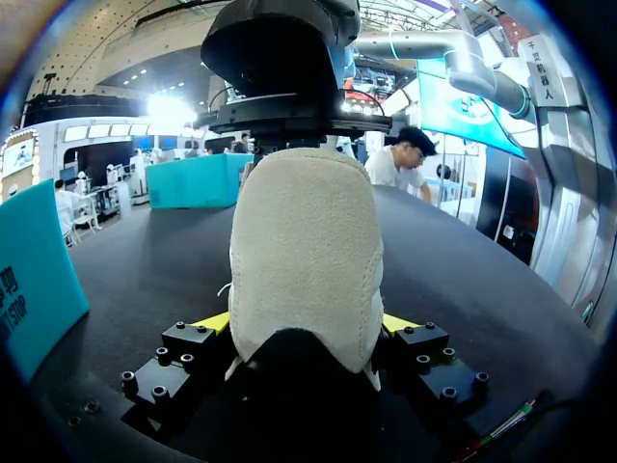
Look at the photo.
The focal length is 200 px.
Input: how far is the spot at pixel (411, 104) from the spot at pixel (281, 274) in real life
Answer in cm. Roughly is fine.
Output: Just about 593 cm.
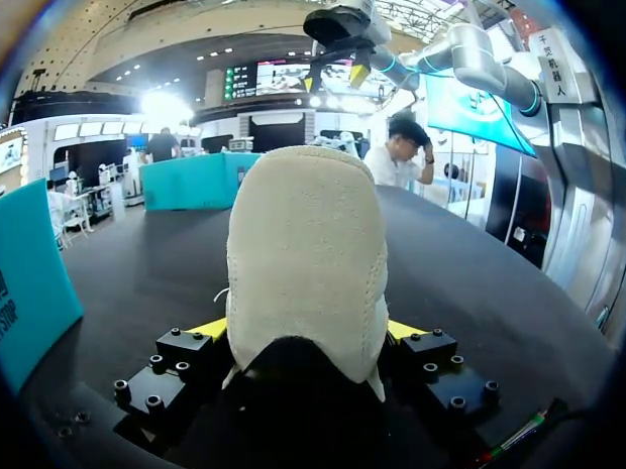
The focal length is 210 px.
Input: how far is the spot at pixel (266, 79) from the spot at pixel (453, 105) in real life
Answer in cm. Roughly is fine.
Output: Just about 562 cm.
